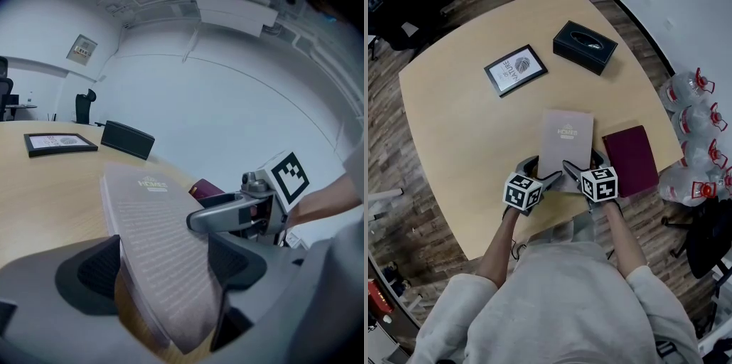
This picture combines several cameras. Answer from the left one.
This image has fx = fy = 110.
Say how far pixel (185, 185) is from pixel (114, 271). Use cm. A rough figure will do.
around 34cm
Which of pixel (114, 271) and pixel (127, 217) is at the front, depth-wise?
pixel (114, 271)
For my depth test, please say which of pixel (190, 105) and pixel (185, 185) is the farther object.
pixel (190, 105)
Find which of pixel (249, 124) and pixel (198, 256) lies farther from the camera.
pixel (249, 124)
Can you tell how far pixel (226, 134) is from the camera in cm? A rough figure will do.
around 122cm
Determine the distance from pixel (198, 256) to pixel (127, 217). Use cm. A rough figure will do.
around 8cm
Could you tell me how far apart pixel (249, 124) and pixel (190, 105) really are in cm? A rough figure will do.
around 77cm
